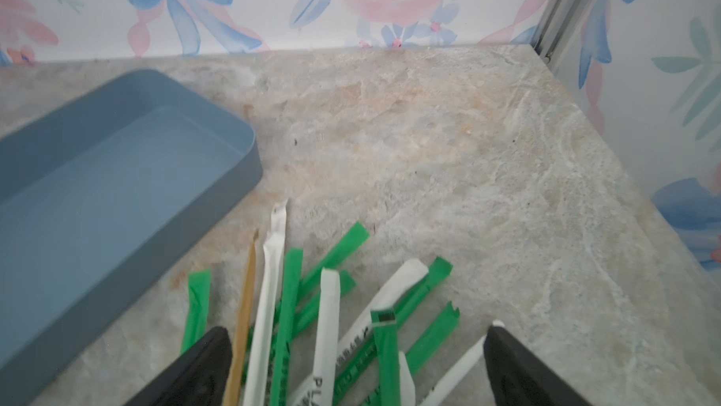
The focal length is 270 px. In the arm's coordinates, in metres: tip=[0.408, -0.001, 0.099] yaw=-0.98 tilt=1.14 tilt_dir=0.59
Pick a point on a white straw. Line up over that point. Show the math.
White straw: at (256, 363)
Spot straight below the gripper: (366, 372)
Offset right in the image: about -0.065 m
Offset up in the image: about 0.002 m
Image right, in the arm's axes = (cos(yaw), sin(yaw)) = (cos(-0.98), sin(-0.98)) = (0.557, -0.830)
Image up, in the arm's axes = (-sin(yaw), cos(yaw)) = (0.830, 0.557)
Move = offset right * image right + offset up * image up = -0.065 * (0.557, -0.830) + 0.002 * (0.830, 0.557) = (-0.035, 0.055) m
Goal = tip + move = (0.408, -0.001) + (-0.035, 0.055) = (0.373, 0.054) m
Distance to move = sqrt((-0.035)^2 + 0.055^2) = 0.065 m
Lined up before the move (within 0.02 m)? 0.065 >= 0.02, so no
